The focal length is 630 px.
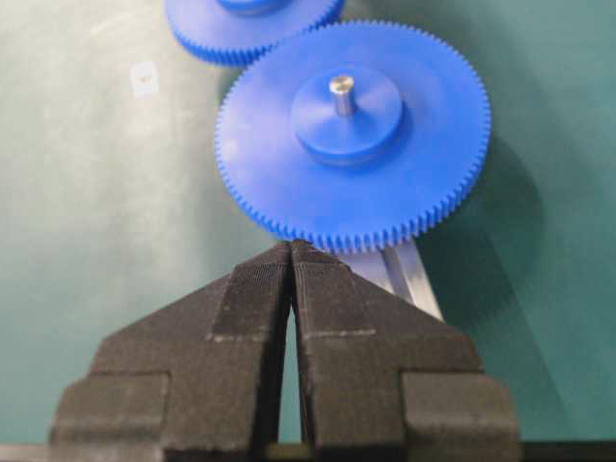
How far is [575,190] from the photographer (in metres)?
0.36

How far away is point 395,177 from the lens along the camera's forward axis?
1.047ft

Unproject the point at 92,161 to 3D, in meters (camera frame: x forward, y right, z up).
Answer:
(0.428, -0.146, 0.047)

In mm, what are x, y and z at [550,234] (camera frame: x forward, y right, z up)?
(348, 133, -2)

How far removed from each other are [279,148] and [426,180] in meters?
0.08

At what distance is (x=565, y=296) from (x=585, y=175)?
0.258 feet

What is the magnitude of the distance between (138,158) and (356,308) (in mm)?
349

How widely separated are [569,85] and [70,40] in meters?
0.37

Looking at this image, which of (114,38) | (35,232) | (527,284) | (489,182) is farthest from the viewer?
(114,38)

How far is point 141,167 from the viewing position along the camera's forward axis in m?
0.42

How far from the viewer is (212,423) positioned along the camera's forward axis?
0.267 feet

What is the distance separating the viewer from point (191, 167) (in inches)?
16.19

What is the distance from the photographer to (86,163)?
428mm

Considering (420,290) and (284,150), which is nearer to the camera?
(420,290)

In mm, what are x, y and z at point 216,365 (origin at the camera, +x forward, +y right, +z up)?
(87, -13, -19)

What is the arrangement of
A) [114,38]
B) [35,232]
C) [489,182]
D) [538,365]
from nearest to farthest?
1. [538,365]
2. [489,182]
3. [35,232]
4. [114,38]

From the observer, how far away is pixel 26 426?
33.8cm

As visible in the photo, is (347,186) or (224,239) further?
(224,239)

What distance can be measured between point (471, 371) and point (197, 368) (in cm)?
3.6

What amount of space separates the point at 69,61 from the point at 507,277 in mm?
359

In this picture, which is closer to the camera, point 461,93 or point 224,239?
point 461,93

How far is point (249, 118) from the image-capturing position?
13.82 inches

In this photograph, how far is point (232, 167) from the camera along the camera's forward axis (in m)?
0.34
